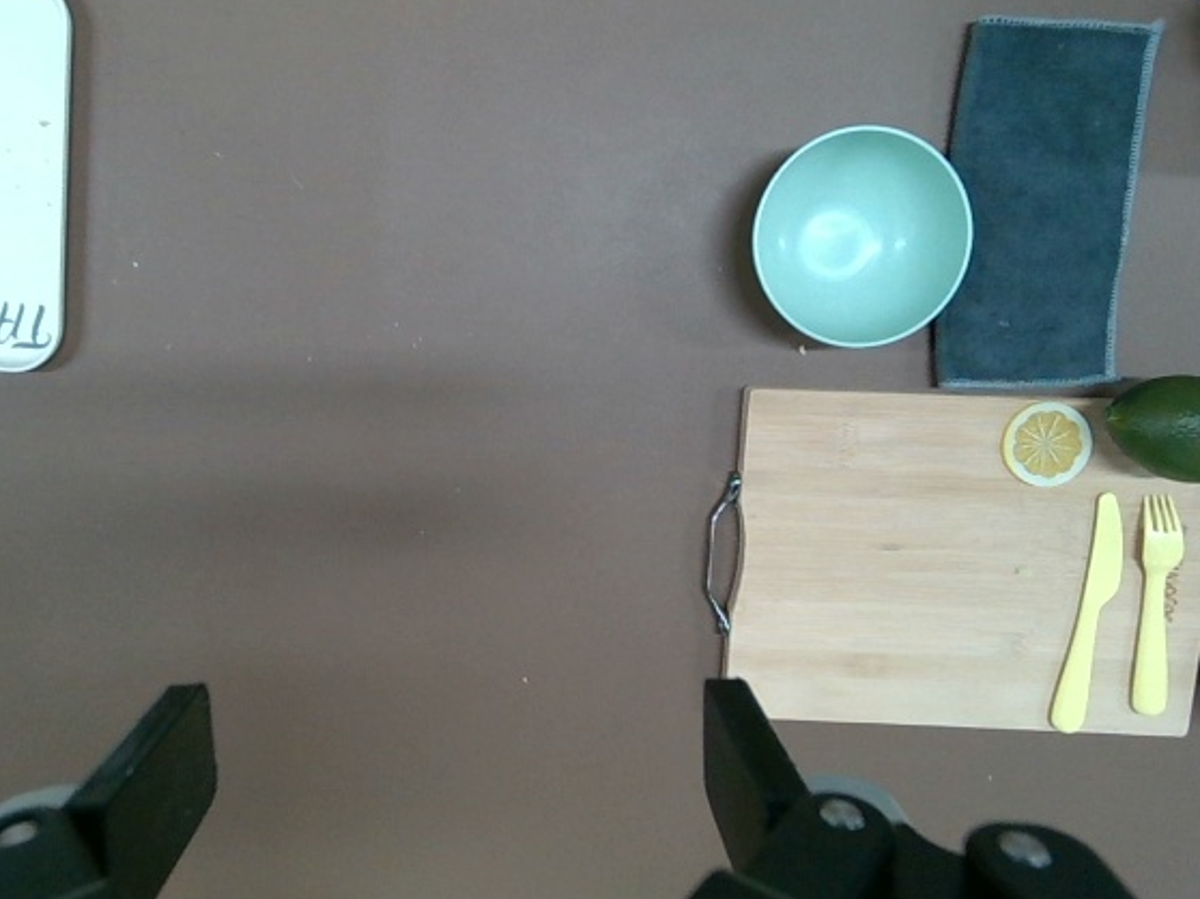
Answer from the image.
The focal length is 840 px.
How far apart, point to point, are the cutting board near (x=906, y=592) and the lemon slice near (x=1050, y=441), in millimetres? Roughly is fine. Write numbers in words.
One hundred forty millimetres
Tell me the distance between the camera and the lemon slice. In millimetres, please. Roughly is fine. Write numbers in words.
Five hundred fifty-nine millimetres
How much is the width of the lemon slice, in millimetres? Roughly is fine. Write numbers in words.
Sixty millimetres
